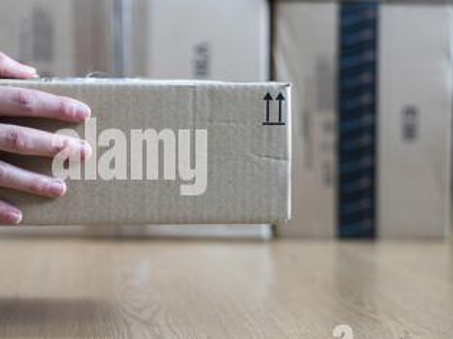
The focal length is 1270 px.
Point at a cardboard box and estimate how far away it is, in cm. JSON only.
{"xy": [167, 154], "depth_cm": 94.7}
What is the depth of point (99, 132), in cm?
94.2
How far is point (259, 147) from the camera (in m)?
0.95
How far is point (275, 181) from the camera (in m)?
0.95
